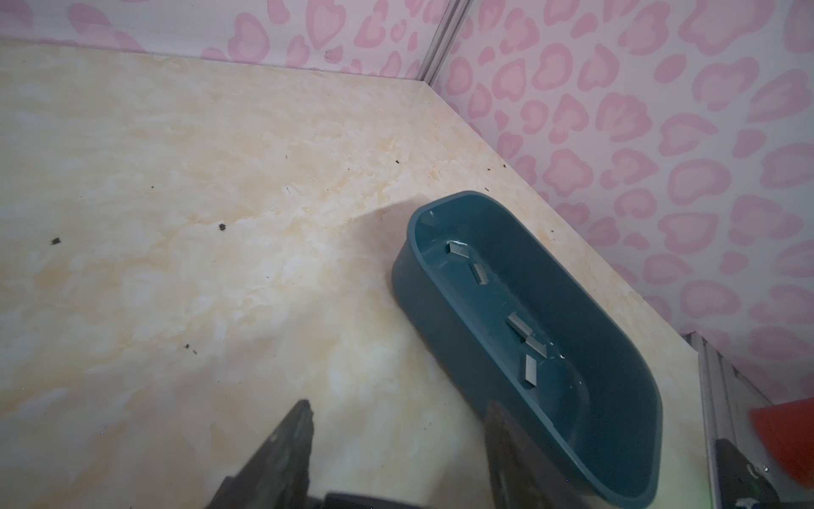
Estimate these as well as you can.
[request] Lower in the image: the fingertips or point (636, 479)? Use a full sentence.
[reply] In the image, point (636, 479) appears lower than the fingertips.
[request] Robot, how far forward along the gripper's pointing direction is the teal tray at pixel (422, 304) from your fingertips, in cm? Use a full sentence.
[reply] The forward distance from the fingertips along the tool axis to the teal tray at pixel (422, 304) is 12.3 centimeters.
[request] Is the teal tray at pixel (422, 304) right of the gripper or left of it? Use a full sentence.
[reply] With respect to the fingers, the teal tray at pixel (422, 304) is located on the right.
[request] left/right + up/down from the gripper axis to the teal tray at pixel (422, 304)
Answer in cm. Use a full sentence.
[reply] To center the teal tray at pixel (422, 304) on the tool axis, the gripper moves 2.3 centimeters to the right and 4.7 centimeters down.
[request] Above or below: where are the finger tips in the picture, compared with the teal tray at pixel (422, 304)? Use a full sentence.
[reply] The finger tips appear below the teal tray at pixel (422, 304) in the picture.
